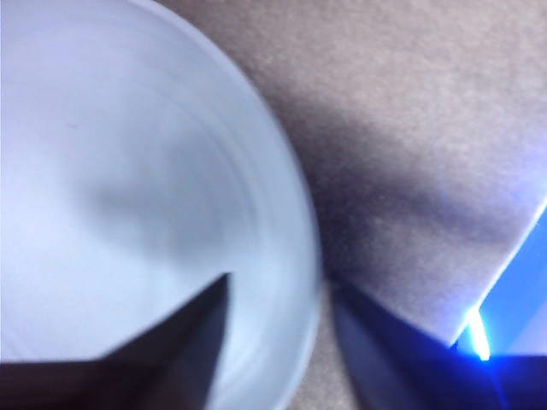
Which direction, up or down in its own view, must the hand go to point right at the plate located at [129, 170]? Up from the camera's view.
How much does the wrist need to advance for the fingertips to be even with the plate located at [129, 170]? Estimated 2.1 in.
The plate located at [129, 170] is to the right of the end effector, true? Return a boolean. false
